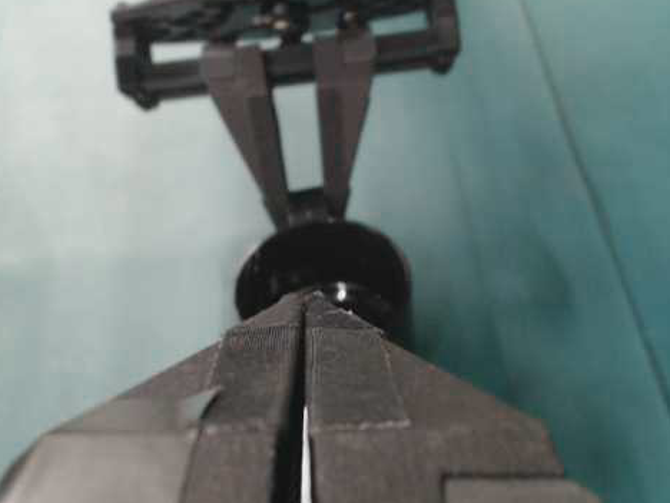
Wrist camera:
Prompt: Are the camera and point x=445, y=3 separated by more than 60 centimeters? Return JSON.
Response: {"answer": false}

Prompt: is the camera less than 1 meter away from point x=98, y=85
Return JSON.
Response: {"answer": true}

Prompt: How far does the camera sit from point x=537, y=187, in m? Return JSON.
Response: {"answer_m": 0.487}

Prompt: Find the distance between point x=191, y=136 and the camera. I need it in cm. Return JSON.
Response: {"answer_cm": 53.4}

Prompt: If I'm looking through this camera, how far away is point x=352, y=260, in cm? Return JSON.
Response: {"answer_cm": 41.0}

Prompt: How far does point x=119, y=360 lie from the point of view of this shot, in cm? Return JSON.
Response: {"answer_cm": 43.2}

